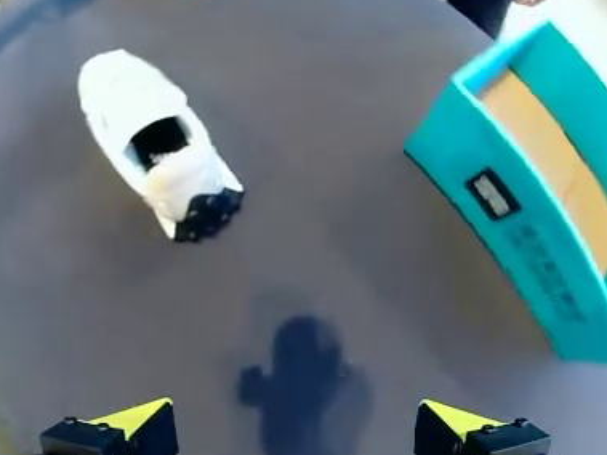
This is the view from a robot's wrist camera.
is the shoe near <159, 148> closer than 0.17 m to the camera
no

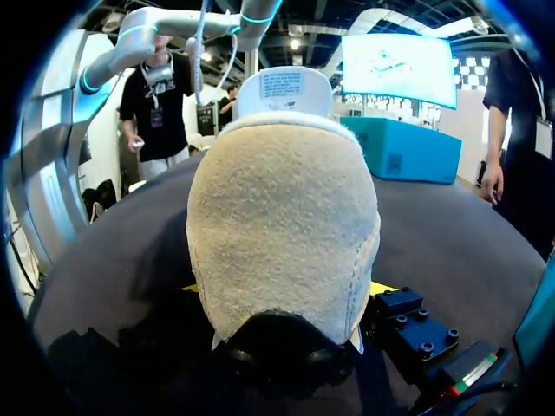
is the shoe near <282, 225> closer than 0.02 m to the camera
no

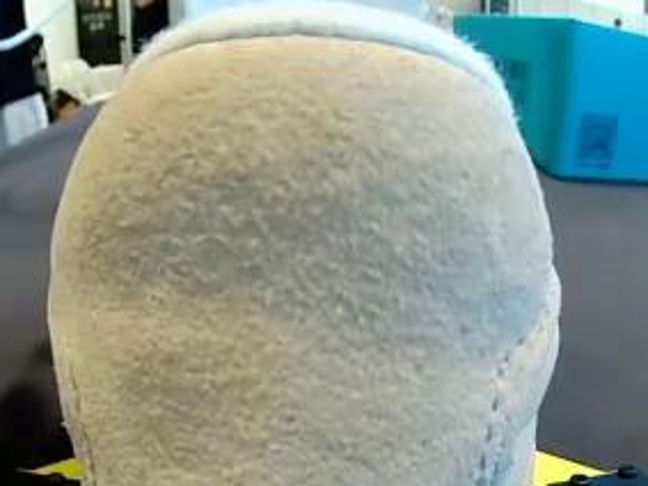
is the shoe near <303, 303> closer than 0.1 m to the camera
yes

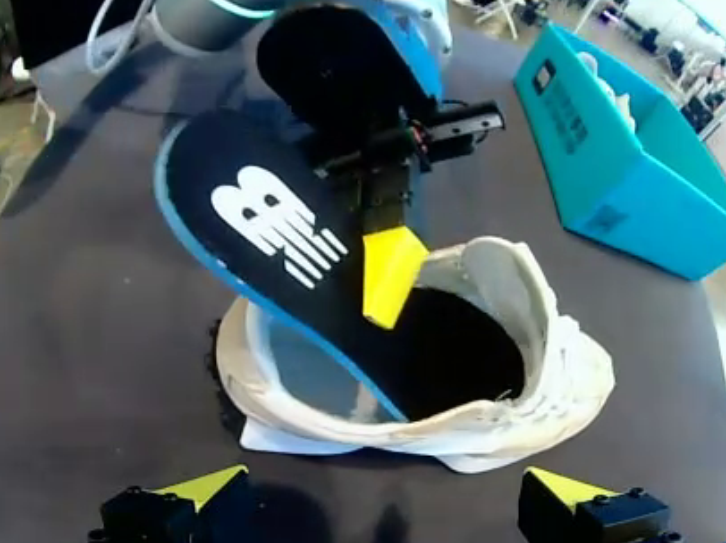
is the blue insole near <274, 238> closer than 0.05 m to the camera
no

